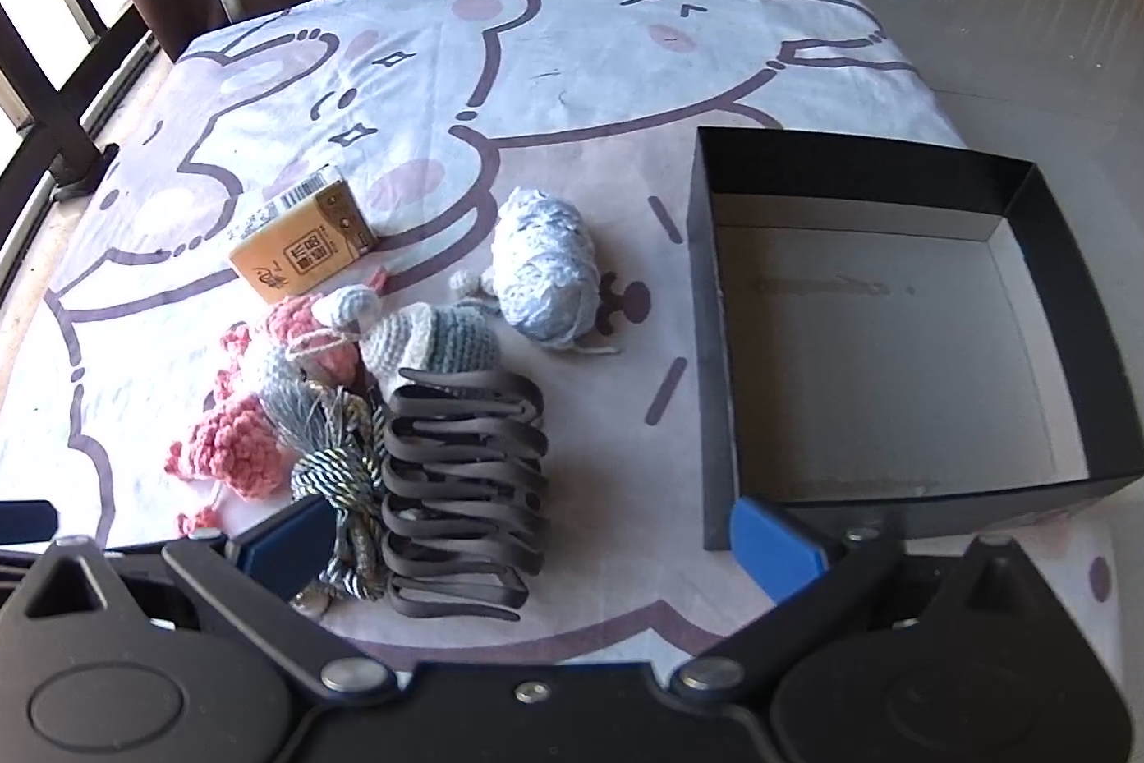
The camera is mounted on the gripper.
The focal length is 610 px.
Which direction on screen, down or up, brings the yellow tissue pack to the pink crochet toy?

down

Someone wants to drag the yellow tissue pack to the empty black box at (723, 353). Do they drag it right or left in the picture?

right

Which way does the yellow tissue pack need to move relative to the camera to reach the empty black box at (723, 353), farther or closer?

closer

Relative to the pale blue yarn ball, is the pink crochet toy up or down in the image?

down

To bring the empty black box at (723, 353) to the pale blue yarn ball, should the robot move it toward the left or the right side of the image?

left

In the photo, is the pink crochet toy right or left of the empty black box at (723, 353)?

left

